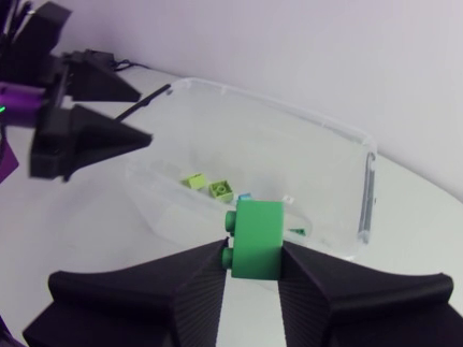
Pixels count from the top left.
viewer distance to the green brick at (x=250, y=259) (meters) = 0.095
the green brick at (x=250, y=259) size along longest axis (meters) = 0.032
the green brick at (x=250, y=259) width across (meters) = 0.020
